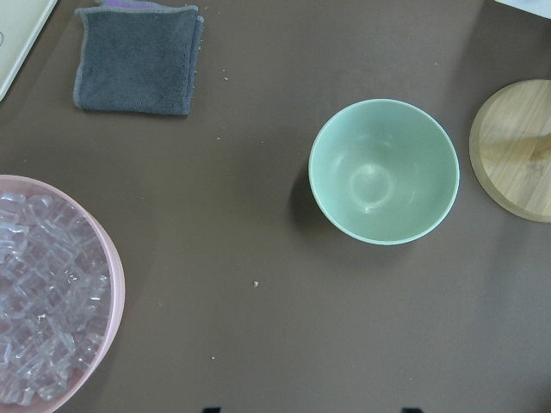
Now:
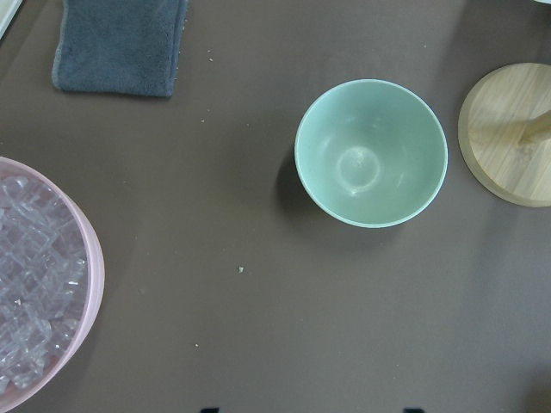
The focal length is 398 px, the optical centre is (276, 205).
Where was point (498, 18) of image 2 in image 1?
[508, 35]
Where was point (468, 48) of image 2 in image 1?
[479, 65]
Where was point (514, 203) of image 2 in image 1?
[526, 218]
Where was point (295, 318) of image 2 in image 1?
[309, 332]
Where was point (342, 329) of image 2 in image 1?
[355, 343]
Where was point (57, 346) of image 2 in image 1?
[80, 359]
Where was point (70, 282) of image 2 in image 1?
[92, 298]
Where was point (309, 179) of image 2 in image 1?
[322, 196]
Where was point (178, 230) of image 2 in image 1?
[195, 245]
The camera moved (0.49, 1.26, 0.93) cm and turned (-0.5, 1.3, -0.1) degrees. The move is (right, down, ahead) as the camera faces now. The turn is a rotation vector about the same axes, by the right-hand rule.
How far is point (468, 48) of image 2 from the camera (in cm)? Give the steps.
Match in image 1: (479, 65)
Lens distortion: small
Without the rotation = (479, 65) rotated by (0.5, -1.3, 0.1) degrees = (469, 63)
Parallax in y = 63 − 48 = 15 px
Pixels from centre = 63 − 205 = -142 px
Depth = (focal length × move down − pixels from centre × move ahead) ÷ parallax = (398 × 1.26 − (-142) × 0.93) ÷ 15 = (501.48 − (-132.06)) ÷ 15 = 633.54 ÷ 15 = 42.2 cm
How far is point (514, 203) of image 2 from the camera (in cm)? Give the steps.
Match in image 1: (526, 218)
Lens distortion: small
Without the rotation = (526, 218) rotated by (0.5, -1.3, 0.1) degrees = (514, 215)
Parallax in y = 215 − 203 = 12 px
Pixels from centre = 215 − 205 = 10 px
Depth = (focal length × move down − pixels from centre × move ahead) ÷ parallax = (398 × 1.26 − 10 × 0.93) ÷ 12 = (501.48 − 9.3) ÷ 12 = 492.18 ÷ 12 = 41.0 cm
